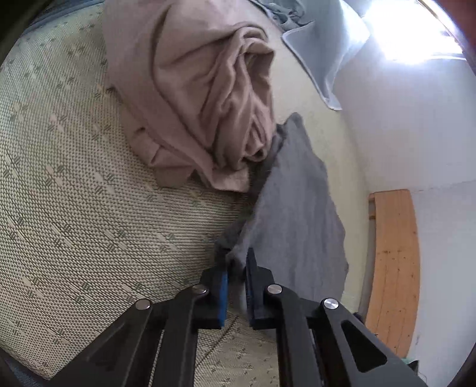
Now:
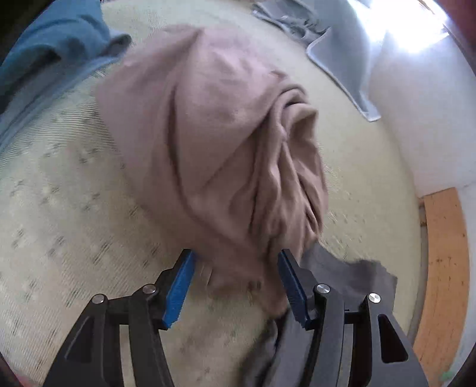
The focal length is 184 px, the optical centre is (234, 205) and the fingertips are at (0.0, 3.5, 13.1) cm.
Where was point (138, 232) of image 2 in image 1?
[97, 111]
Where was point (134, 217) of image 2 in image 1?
[97, 99]
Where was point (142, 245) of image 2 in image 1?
[97, 121]
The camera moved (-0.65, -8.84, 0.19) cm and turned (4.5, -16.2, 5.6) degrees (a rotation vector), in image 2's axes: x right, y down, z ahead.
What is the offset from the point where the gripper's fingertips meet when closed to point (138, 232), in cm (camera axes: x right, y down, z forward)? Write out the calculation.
Match in image 1: (97, 111)
Lens distortion: too large to triangulate
Depth by eye ~ 14.7 cm
Right of the camera ~ -8.6 cm
Down from the camera ~ 2.4 cm
Offset = (right, down, depth) - fingertips = (-8.6, 2.4, 14.7) - (0.0, 3.5, 13.1) = (-8.6, -1.1, 1.6) cm
Between the fingers? no
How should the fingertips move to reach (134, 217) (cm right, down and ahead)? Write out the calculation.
Match in image 1: (97, 99)
Lens distortion: too large to triangulate
Depth by eye ~ 14.8 cm
Right of the camera ~ -9.0 cm
Down from the camera ~ 1.1 cm
Offset = (right, down, depth) - fingertips = (-9.0, 1.1, 14.8) - (0.0, 3.5, 13.1) = (-9.0, -2.4, 1.7) cm
Between the fingers? no
